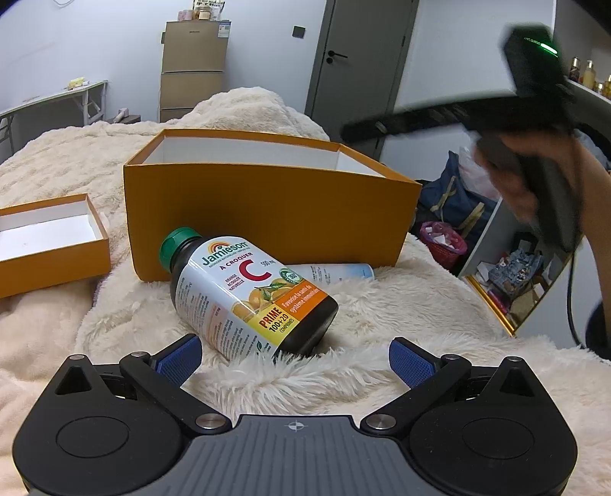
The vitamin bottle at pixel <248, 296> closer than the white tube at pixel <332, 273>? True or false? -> True.
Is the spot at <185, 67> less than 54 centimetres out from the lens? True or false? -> False.
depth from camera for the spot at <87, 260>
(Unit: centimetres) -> The spot at <87, 260> lies at roughly 25.3 centimetres from the camera.
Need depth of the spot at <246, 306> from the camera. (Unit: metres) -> The spot at <246, 306> is at a depth of 0.145 metres.
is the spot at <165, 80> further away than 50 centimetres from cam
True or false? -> True.
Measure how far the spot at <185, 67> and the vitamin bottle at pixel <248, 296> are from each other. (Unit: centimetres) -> The actual distance between the spot at <185, 67> and the vitamin bottle at pixel <248, 296> is close to 166.4 centimetres.
